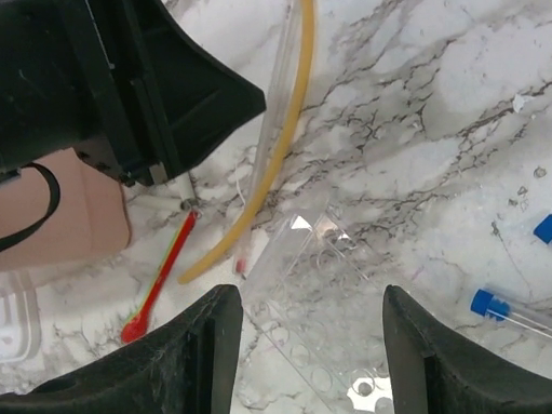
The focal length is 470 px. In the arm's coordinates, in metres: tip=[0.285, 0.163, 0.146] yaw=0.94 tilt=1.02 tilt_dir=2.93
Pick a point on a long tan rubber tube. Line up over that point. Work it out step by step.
Long tan rubber tube: pixel (303, 74)
Spot straight below the gripper: (450, 273)
Offset right in the image: about -0.093 m
Offset up in the image: about 0.128 m
Image right, in the arm's axes = (cos(yaw), sin(yaw)) = (cos(0.94), sin(0.94)) = (0.590, 0.808)
Image up, in the arm's axes = (-sin(yaw), cos(yaw)) = (-0.808, 0.590)
Move = offset right * image right + offset up * image up = -0.093 * (0.590, 0.808) + 0.128 * (-0.808, 0.590) = (-0.158, 0.000) m
Goal = tip + move = (0.285, 0.163) + (-0.158, 0.000) = (0.127, 0.163) m
Distance to move = sqrt((-0.158)^2 + 0.000^2) = 0.158 m
Already lined up (within 0.02 m)? 0.158 >= 0.02, so no
